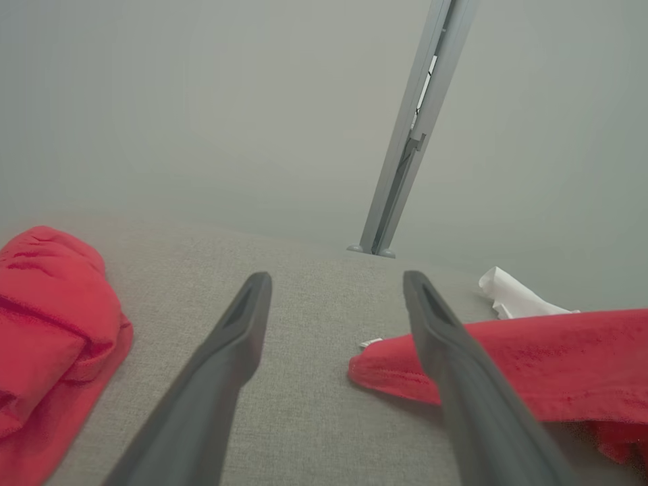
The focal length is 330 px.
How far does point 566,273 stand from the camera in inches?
30.13

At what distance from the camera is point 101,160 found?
25.71 inches

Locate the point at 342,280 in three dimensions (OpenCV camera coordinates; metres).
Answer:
(0.021, 0.040, 0.363)

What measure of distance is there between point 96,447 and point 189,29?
58.9cm

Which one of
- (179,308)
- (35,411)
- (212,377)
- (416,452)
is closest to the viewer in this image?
(212,377)

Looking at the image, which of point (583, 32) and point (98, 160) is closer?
point (583, 32)

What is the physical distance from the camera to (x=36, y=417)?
171 mm

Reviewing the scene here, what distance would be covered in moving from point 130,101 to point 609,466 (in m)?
0.77

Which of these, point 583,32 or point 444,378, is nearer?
point 444,378

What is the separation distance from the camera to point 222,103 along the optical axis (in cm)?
59.7

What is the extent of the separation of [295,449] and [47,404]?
13.2 centimetres

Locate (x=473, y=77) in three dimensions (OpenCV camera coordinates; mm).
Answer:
(268, -297, 574)

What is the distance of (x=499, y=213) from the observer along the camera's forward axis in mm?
700

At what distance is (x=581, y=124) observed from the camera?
23.67 inches

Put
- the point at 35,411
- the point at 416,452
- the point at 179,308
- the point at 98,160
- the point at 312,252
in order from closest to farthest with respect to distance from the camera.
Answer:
the point at 35,411 < the point at 416,452 < the point at 179,308 < the point at 312,252 < the point at 98,160

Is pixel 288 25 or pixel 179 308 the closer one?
pixel 179 308

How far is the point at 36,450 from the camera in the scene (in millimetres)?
163

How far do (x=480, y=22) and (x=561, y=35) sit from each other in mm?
147

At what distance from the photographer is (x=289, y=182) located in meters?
0.67

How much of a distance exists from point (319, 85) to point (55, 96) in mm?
469

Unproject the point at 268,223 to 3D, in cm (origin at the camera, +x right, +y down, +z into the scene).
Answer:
(-11.5, -4.2, 71.7)

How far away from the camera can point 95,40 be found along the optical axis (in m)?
0.55

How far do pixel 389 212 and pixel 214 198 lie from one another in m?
0.36
